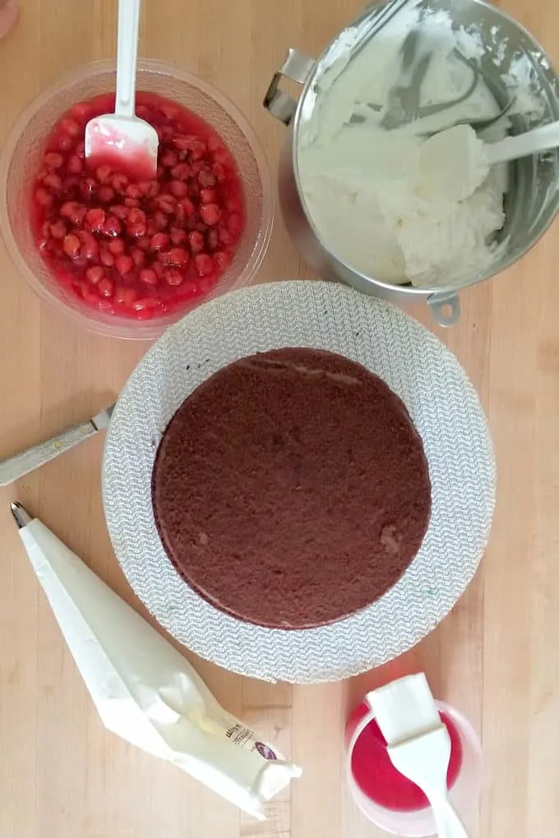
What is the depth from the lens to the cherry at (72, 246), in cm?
81.2
